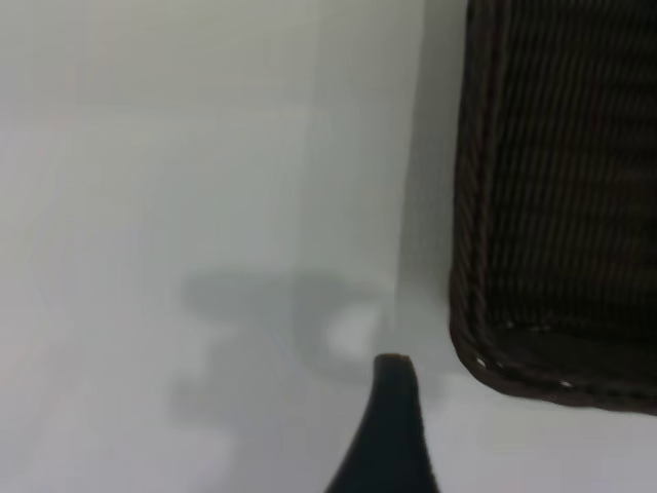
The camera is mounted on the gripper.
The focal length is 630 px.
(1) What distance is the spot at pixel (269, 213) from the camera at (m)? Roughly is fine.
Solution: Roughly 0.40 meters from the viewpoint.
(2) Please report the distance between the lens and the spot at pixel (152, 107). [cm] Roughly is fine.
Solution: Maybe 40 centimeters.
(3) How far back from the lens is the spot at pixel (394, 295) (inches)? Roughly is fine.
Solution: The depth is 16 inches.
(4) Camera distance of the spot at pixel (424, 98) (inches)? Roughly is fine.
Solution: Roughly 16 inches from the viewpoint.
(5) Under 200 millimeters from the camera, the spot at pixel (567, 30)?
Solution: No.
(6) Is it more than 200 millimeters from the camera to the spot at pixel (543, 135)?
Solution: Yes.
